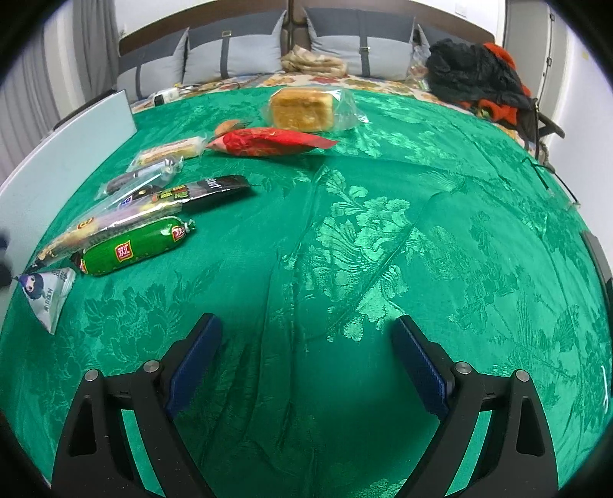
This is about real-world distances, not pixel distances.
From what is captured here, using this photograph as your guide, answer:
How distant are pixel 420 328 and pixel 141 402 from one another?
0.132 metres

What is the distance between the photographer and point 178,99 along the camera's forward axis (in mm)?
757

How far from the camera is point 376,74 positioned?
893 mm

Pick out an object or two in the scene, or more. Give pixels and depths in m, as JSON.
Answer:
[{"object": "green tablecloth", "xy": [382, 238], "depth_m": 0.154}, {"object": "green sausage", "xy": [134, 245], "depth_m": 0.134}]

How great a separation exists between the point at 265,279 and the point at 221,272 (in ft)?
0.093

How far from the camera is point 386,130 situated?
0.888 ft

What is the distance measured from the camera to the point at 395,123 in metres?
0.294

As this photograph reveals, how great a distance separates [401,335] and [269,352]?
0.211ft

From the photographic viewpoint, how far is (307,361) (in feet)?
0.351

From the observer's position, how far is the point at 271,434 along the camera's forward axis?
0.084m

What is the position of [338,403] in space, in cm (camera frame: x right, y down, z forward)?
(1.6, 6.9, 9.3)

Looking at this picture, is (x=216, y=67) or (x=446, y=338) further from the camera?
(x=216, y=67)

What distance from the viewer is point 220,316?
12.1 cm

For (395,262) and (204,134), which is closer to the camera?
(395,262)

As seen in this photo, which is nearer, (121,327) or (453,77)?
(121,327)

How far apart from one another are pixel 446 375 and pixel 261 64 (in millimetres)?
1309

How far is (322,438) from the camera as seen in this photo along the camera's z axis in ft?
0.272

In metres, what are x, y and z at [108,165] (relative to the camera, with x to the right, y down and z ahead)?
(-0.306, -0.140, 0.258)
